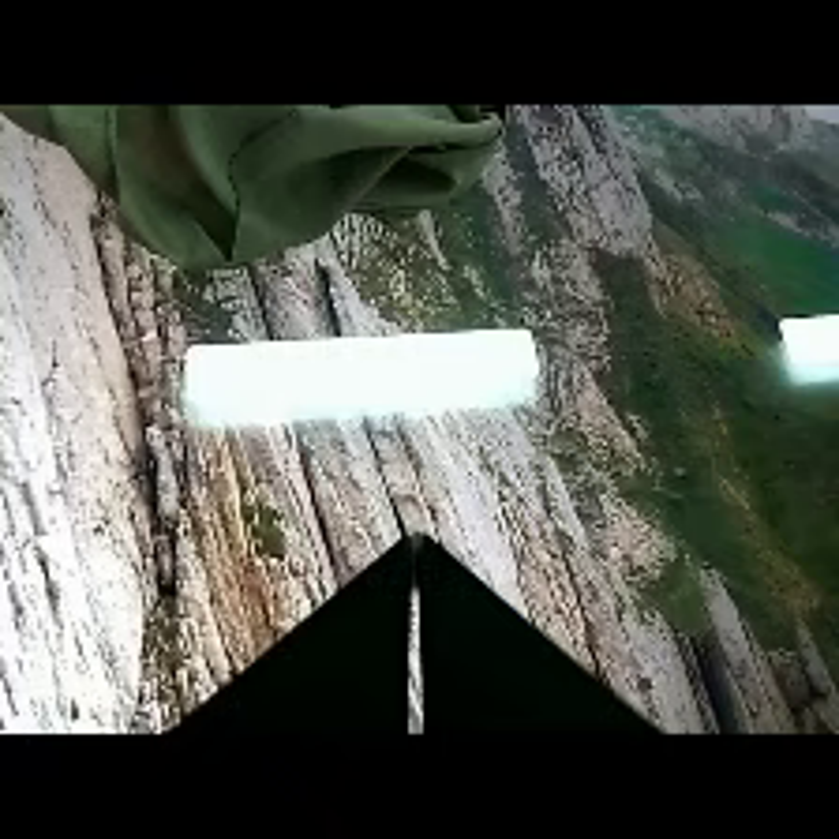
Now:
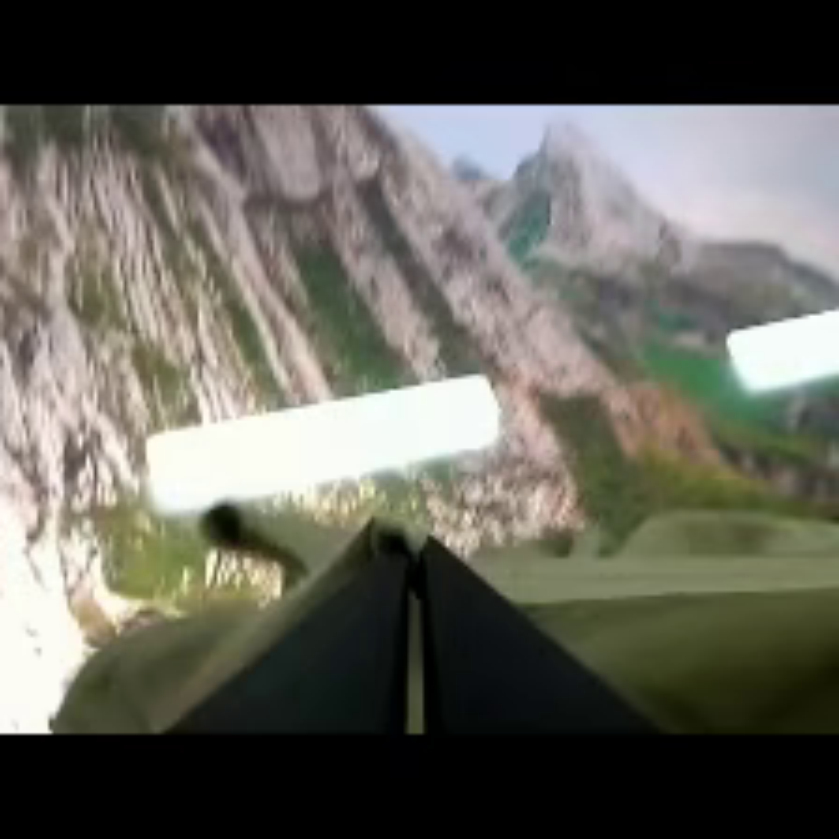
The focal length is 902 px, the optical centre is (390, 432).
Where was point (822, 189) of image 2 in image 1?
out of view
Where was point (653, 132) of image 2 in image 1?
out of view
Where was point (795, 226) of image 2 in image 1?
out of view
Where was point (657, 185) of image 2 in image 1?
out of view
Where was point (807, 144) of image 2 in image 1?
out of view
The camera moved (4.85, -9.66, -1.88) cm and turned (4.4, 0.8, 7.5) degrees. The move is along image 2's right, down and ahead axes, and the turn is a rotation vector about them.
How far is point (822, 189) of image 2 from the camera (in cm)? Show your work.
Same point in image 1: out of view, so can't triangulate
Depth by eye ≈ 78.7 cm
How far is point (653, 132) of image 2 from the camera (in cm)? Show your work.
Same point in image 1: out of view, so can't triangulate
Depth by eye ≈ 76.9 cm
